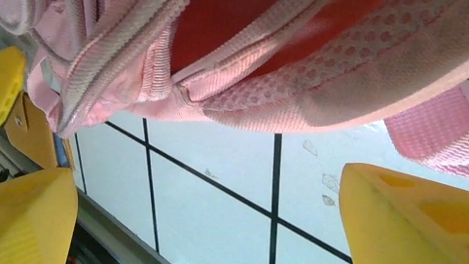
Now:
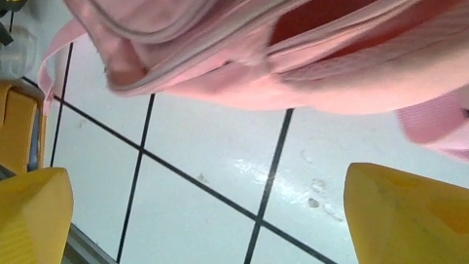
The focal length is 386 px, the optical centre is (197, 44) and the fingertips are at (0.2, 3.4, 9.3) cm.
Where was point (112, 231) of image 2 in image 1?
[145, 223]
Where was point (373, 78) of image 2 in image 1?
[299, 111]
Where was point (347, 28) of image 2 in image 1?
[251, 47]
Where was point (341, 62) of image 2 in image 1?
[258, 89]
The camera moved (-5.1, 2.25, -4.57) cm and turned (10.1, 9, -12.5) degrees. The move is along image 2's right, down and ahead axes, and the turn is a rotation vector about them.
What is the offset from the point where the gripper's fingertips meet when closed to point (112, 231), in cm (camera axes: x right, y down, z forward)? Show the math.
Match in image 1: (145, 223)
Lens distortion: small
With the camera's turn undone = (145, 223) rotated by (-10.1, -9, 12.5) degrees = (20, 299)
Shift in x = 20 - 112 = -92 px
Pixels from centre = 20 - 197 = -177 px
Depth = (focal length · move right - pixels from centre · move ahead) / shift = (386 · (-5.1) - (-177) · (-4.57)) / (-92) = (-1968.6 - 808.89) / (-92) = -2777.49 / (-92) = 30.2 cm
Right of the camera ≈ -6.7 cm
Down from the camera ≈ 14.8 cm
Offset = (right, down, depth) - fingertips = (-6.7, 14.8, 30.2) - (0.2, 3.4, 9.3) = (-6.9, 11.4, 20.9) cm
Would closing now pinch that exact spot? no
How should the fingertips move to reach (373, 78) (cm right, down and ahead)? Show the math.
Match in image 1: (299, 111)
Lens distortion: small
With the camera's turn undone = (299, 111) rotated by (-10.1, -9, 12.5) degrees = (215, 196)
Shift in x = 215 - 373 = -158 px
Pixels from centre = 215 - 197 = 18 px
Depth = (focal length · move right - pixels from centre · move ahead) / shift = (386 · (-5.1) - 18 · (-4.57)) / (-158) = (-1968.6 - (-82.26)) / (-158) = -1886.34 / (-158) = 11.9 cm
Right of the camera = (x - centre x) · depth / focal length = (373 - 197) · 11.9 / 386 = 5.4 cm
Down from the camera = (y - centre y) · depth / focal length = (78 - 44) · 11.9 / 386 = 1.0 cm
Offset = (right, down, depth) - fingertips = (5.4, 1.0, 11.9) - (0.2, 3.4, 9.3) = (5.2, -2.4, 2.6) cm
Would closing now pinch that exact spot? no
